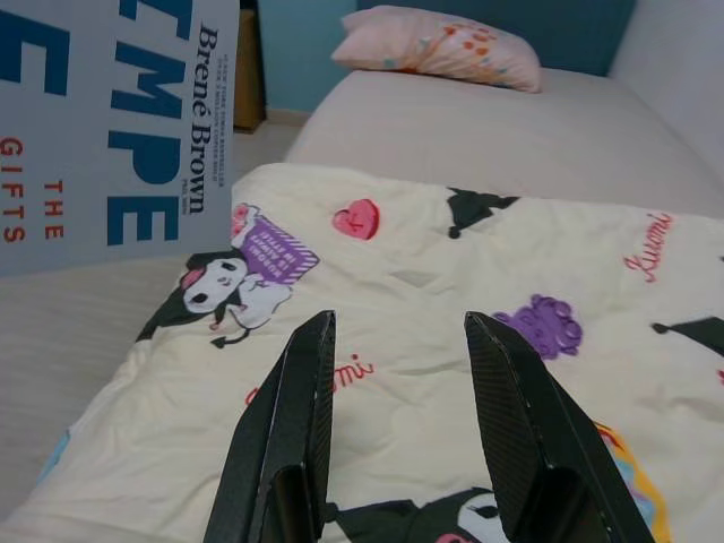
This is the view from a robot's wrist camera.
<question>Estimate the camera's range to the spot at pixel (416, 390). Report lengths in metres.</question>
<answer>0.489 metres</answer>
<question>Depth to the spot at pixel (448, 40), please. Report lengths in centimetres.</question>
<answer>135.6 centimetres</answer>
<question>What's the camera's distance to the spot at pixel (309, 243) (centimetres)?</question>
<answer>62.9 centimetres</answer>
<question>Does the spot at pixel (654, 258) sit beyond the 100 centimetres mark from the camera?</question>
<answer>no</answer>
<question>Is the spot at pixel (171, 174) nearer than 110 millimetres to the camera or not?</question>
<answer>no</answer>
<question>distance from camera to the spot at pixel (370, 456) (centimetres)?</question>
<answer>43.6 centimetres</answer>
